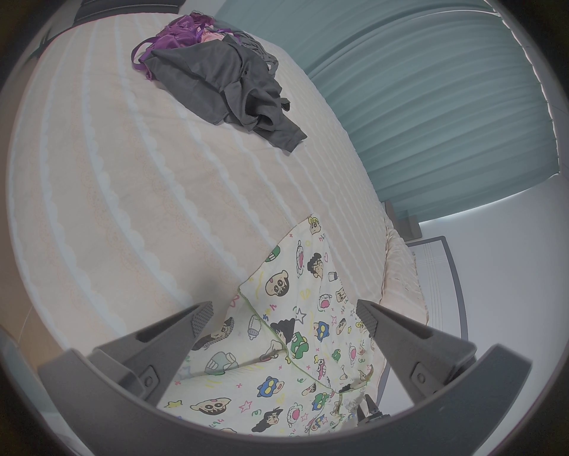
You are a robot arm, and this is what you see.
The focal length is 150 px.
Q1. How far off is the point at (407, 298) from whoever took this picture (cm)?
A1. 59.2 cm

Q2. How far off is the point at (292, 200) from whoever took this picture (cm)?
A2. 32.2 cm

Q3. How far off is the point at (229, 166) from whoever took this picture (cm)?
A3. 23.5 cm

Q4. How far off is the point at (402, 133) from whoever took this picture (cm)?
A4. 93.5 cm

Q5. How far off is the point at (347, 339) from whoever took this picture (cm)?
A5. 33.9 cm

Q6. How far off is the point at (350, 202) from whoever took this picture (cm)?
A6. 57.2 cm

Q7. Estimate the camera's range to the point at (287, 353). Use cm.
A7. 20.9 cm

